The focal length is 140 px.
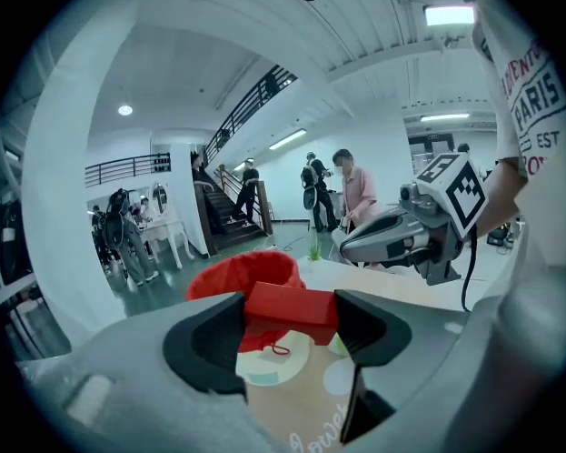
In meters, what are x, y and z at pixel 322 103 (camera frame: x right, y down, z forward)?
(0.785, -2.482, 2.137)

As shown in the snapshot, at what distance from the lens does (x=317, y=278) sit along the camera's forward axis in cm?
46.5

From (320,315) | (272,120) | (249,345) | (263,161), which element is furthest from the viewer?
(263,161)

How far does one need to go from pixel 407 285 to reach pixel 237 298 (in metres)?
0.484

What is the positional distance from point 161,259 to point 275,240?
8.597 ft

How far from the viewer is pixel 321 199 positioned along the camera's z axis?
106.61 inches

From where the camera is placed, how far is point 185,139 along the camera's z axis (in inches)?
201.00

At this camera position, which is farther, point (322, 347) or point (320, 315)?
point (322, 347)

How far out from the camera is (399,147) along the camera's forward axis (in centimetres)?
193.7

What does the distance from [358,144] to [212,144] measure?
5317mm

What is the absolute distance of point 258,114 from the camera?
2521 mm

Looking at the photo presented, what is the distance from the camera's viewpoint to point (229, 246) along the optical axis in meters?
2.703

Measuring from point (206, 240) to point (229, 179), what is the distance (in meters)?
2.664

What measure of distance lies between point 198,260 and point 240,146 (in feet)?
10.018

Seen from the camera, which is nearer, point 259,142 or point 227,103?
point 259,142

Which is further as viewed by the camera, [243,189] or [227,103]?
[227,103]

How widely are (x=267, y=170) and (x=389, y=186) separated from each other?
3.495m

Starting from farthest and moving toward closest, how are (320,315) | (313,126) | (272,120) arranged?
(313,126)
(272,120)
(320,315)

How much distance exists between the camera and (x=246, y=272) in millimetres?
287

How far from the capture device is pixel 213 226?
8.721ft

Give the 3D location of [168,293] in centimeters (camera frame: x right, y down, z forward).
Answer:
(-139.6, 81.1, 130.1)

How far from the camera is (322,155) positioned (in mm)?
3049

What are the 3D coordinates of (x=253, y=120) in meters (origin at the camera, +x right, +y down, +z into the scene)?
(-0.687, -2.449, 2.682)
